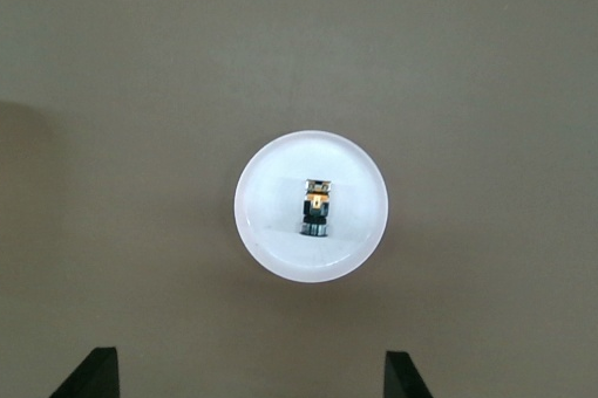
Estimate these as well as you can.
how far is the hand from the white plate at column 271, row 192 at the finger tips
Answer:
40.0 centimetres.
